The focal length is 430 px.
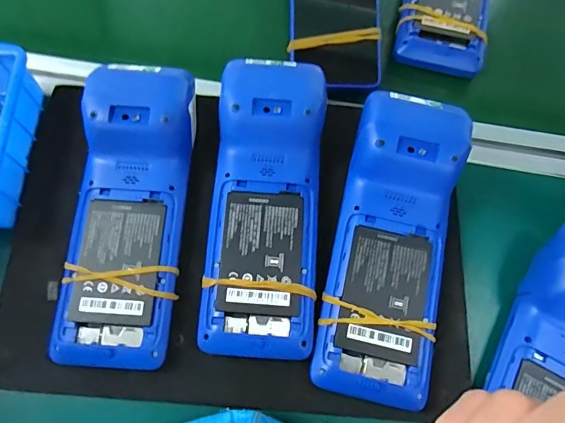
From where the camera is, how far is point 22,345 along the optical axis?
308 millimetres

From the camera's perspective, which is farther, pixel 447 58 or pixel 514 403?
pixel 447 58

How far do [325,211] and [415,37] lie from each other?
189 millimetres

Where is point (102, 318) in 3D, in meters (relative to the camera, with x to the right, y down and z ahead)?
(-0.127, 0.076, 0.299)

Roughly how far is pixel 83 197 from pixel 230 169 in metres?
0.115

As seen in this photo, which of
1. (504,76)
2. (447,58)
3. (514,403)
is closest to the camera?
(514,403)

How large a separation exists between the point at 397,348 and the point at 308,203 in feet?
0.396

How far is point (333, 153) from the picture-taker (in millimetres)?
358

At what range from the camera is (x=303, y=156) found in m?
0.337

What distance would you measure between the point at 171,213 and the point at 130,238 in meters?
0.035

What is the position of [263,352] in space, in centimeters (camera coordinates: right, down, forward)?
(-1.4, 9.6, 29.6)

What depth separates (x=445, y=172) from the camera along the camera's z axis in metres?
0.323

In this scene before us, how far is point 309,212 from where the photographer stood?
330 mm

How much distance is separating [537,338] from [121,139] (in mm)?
340

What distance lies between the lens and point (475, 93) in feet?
2.612

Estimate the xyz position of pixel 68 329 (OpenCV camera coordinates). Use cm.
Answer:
(-14.9, 8.2, 29.6)

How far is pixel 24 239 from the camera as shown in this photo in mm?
337

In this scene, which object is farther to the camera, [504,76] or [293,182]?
[504,76]

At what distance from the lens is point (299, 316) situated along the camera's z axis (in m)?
0.305

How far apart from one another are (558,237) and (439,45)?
0.199m

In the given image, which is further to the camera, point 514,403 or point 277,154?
point 277,154

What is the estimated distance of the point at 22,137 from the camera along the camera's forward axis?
0.341 metres

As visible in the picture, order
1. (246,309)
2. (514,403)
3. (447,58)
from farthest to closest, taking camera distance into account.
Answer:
(447,58) → (246,309) → (514,403)
